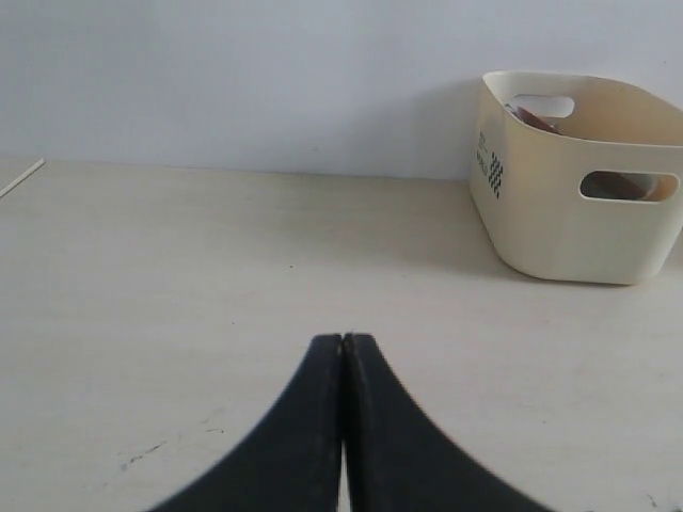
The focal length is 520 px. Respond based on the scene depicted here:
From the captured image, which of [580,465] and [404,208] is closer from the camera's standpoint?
[580,465]

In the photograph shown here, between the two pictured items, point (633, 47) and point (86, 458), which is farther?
point (633, 47)

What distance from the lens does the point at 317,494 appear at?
61 millimetres

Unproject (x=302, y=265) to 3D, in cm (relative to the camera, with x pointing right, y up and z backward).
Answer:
(-3.5, -3.1, -49.7)

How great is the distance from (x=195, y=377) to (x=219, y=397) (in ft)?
0.086

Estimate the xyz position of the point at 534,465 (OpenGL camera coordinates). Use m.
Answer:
(0.120, -0.144, -0.327)

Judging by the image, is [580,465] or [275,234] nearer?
[580,465]

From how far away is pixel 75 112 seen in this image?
0.632 meters

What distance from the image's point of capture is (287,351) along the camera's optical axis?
0.399 metres

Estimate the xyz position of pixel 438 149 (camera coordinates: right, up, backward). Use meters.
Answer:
(0.124, 0.105, -0.666)

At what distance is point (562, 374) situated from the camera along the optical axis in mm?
395

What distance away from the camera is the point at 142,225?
0.541 metres

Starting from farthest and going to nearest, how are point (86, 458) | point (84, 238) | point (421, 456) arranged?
point (84, 238) > point (86, 458) > point (421, 456)

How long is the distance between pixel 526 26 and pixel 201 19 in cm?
35.9

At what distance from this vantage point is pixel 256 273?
48.1cm

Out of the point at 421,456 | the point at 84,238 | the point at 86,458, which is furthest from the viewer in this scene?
the point at 84,238

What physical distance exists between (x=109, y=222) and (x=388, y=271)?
0.956 ft

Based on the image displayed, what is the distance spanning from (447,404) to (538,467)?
66 mm

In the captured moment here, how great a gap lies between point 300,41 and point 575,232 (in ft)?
1.159

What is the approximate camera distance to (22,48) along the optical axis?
590mm

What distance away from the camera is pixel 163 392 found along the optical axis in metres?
0.360

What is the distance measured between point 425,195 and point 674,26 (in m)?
0.332

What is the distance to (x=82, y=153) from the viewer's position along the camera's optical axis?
66.1 centimetres
